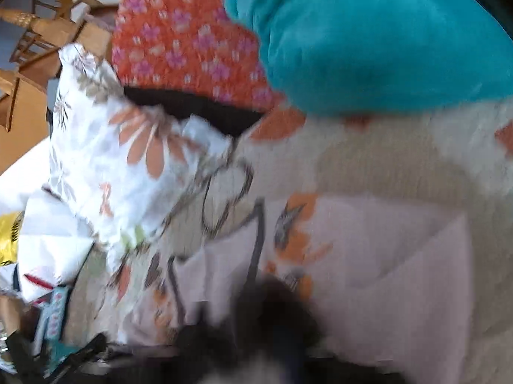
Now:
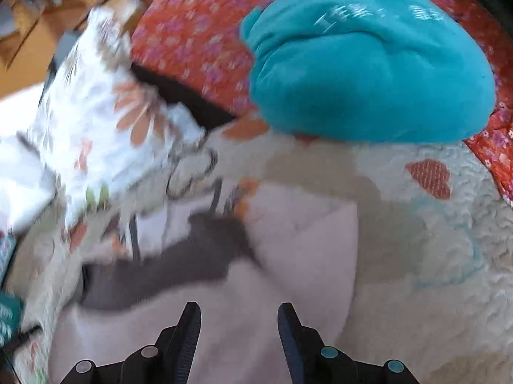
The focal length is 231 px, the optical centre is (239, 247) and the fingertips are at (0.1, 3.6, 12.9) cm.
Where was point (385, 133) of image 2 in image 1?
[457, 92]
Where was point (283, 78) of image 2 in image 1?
[301, 44]
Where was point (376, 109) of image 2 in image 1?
[435, 61]
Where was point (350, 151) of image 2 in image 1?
[420, 126]
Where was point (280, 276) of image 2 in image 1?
[365, 345]
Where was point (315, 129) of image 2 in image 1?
[364, 104]
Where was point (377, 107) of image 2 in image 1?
[435, 58]
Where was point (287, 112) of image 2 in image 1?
[321, 89]
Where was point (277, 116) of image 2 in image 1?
[310, 98]
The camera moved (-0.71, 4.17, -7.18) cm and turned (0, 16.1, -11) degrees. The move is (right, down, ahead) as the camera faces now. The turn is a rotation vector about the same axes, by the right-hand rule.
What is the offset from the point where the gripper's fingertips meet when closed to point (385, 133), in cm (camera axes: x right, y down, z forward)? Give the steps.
Same point in image 1: (457, 92)
Lens distortion: too large to triangulate
Depth ~ 19.5 cm
Right of the camera ~ 16.2 cm
Down from the camera ~ -12.7 cm
Offset = (right, down, depth) - fingertips = (16.2, -12.7, 19.5) - (0.1, 3.6, 12.9) = (16.1, -16.3, 6.6) cm
Between the fingers? no
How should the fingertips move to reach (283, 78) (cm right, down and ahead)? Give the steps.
Same point in image 1: (301, 44)
Lens distortion: too large to triangulate
Depth ~ 20.9 cm
Right of the camera ~ 5.0 cm
Down from the camera ~ -19.5 cm
Offset = (right, down, depth) - fingertips = (5.0, -19.5, 20.9) - (0.1, 3.6, 12.9) = (4.9, -23.1, 8.0) cm
Between the fingers? no
